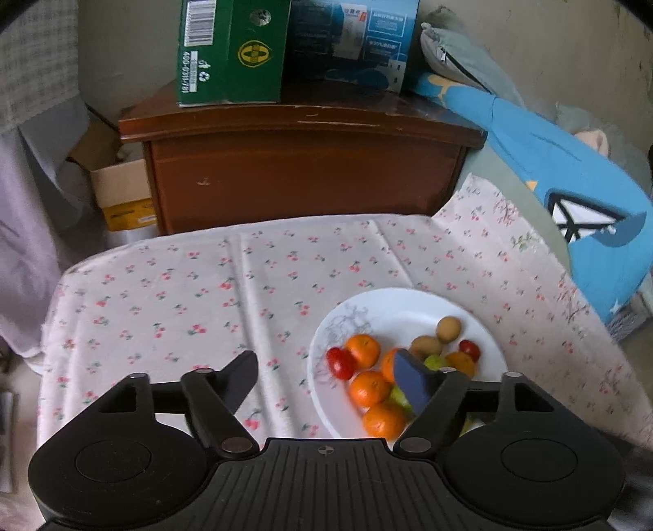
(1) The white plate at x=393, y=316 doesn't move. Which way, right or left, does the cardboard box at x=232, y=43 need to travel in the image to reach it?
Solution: Right.
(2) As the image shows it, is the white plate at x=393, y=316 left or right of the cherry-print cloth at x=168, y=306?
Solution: Right.
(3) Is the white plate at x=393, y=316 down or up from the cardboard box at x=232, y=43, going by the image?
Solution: Down.
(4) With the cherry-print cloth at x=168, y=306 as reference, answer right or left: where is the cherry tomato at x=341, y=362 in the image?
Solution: Right.
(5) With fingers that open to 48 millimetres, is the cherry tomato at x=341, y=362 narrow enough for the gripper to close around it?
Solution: Yes.
